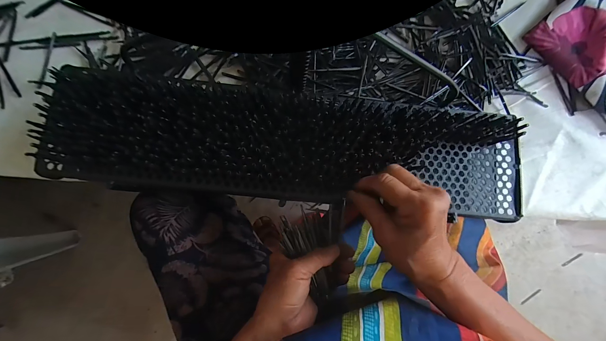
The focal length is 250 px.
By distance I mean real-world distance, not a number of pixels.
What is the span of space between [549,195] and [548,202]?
0.49 inches

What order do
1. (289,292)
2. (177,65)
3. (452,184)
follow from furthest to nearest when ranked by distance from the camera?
1. (177,65)
2. (452,184)
3. (289,292)

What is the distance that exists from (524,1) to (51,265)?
1507mm

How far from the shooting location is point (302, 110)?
11.85 inches

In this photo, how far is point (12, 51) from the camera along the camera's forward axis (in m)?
0.397

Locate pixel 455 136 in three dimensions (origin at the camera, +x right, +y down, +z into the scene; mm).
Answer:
(207, -46, 344)

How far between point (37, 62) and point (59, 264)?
33.62 inches

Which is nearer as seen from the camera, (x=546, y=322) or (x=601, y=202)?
(x=601, y=202)

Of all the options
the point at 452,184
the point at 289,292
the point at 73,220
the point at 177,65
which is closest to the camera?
the point at 289,292

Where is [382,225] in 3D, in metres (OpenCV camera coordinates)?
(0.075, 0.052, 0.240)

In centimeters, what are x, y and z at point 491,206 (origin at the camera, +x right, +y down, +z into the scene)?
(24.7, 4.7, 33.3)

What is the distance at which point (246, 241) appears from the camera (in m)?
0.408

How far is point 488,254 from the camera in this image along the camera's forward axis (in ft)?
1.449

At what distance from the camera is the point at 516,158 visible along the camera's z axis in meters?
0.343

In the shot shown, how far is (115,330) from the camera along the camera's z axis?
3.168 ft

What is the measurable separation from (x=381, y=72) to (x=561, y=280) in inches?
47.10

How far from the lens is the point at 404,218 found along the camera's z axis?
223 millimetres

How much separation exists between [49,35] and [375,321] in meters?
0.613

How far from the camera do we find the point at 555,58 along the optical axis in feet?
1.428

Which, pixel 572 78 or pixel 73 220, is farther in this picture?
pixel 73 220

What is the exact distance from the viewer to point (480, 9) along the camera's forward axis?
443 millimetres

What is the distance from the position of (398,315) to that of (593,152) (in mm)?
480

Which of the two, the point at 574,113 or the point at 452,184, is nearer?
the point at 452,184
